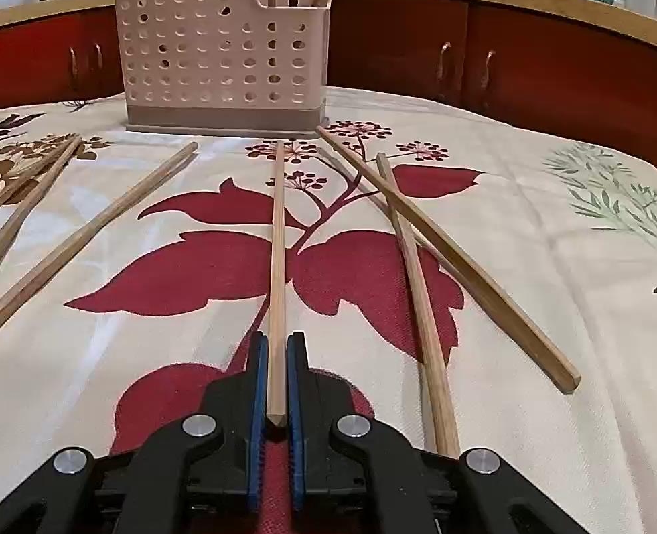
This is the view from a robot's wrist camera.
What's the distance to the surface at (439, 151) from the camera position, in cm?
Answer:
Roughly 31.4 cm.
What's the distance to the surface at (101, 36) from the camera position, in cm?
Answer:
Roughly 73.6 cm.
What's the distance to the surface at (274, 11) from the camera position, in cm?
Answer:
Roughly 26.1 cm.
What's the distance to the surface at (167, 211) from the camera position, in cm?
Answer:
Roughly 20.7 cm.
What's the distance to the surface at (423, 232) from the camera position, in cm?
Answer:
Roughly 19.6 cm.
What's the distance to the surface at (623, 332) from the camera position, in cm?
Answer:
Roughly 14.8 cm.
